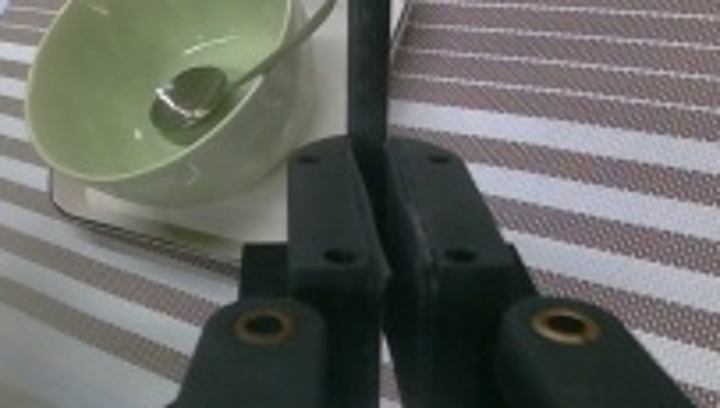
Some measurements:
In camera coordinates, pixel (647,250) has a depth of 0.253 m.
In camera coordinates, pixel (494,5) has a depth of 0.318 m.
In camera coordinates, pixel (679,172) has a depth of 0.260 m.
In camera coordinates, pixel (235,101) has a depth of 0.313 m.
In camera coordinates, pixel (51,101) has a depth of 0.306 m.
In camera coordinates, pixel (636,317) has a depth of 0.246 m.
